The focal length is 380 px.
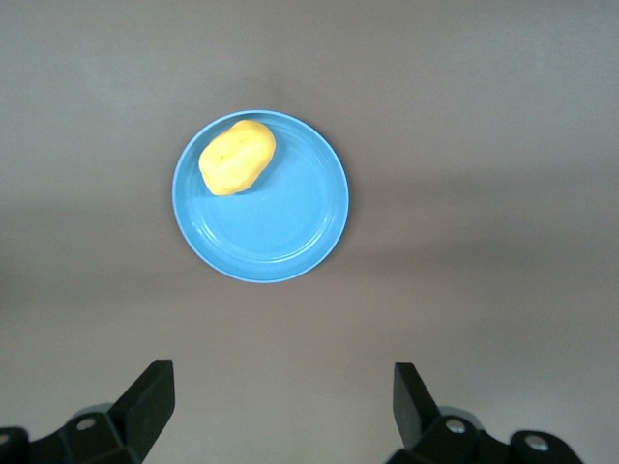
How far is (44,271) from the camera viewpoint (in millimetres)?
471

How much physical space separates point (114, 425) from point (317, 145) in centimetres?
34.9

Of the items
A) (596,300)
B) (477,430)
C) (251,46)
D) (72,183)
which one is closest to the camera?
(477,430)

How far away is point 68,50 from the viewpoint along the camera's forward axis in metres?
0.402

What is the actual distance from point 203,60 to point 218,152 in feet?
0.353

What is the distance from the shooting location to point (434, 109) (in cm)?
41.7

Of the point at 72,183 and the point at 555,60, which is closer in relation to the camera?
the point at 555,60

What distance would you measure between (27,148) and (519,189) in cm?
57.8

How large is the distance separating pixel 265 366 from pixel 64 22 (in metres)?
0.466

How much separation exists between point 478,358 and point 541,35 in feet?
1.295

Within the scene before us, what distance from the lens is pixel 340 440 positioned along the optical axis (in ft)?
1.766

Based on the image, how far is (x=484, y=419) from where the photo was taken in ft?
1.727

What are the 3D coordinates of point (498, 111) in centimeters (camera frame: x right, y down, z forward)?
(20.9, -13.7, 41.7)

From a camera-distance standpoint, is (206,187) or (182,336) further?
(182,336)

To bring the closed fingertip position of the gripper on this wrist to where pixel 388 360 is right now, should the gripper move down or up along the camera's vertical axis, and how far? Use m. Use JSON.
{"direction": "down", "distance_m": 0.111}

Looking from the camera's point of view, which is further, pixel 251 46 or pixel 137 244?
pixel 137 244

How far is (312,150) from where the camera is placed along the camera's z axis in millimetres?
422

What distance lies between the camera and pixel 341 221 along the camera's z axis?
432mm

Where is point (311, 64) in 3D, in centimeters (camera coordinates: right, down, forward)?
(0.0, -18.4, 40.5)

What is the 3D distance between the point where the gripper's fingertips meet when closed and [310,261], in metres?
0.288

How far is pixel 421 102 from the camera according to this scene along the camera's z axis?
1.362ft

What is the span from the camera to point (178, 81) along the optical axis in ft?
1.346

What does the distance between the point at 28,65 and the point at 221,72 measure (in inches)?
8.34

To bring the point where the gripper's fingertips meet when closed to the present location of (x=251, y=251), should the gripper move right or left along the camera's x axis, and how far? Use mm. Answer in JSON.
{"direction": "left", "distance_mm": 62}

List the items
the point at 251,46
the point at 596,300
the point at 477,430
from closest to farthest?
the point at 477,430
the point at 251,46
the point at 596,300

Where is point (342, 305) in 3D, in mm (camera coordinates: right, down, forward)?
(40, 93, 482)

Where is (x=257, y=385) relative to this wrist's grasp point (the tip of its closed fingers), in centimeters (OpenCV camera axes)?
(-6.4, 15.0, 35.1)
